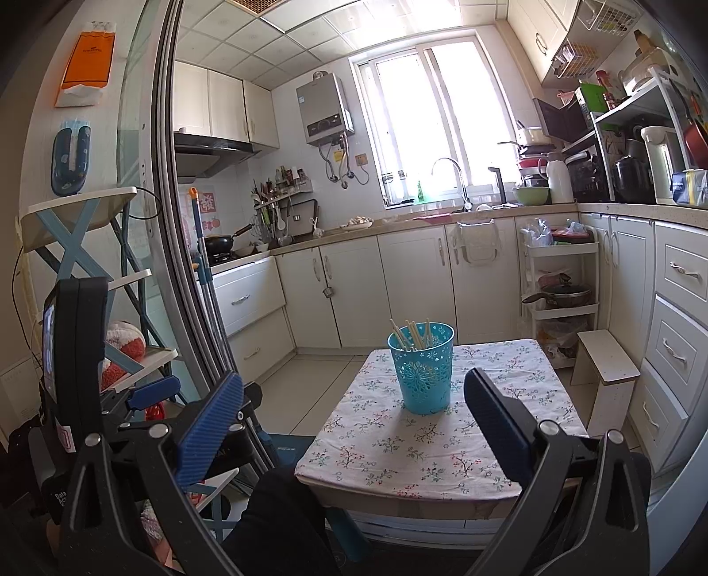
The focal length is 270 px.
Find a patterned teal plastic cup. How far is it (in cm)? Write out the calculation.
Location: (424, 372)
Opposite edges: (397, 377), (452, 362)
Size in the image = √((452 - 397)² + (377 - 362)²) = 57 px
Physical size ≈ 10.7 cm
Depth = focal length · physical size / size in the image = 270 · 10.7 / 57 = 50.7 cm
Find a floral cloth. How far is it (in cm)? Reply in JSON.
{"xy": [372, 446], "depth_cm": 44.4}
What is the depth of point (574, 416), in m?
0.335
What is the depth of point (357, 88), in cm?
166.3
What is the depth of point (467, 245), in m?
1.161
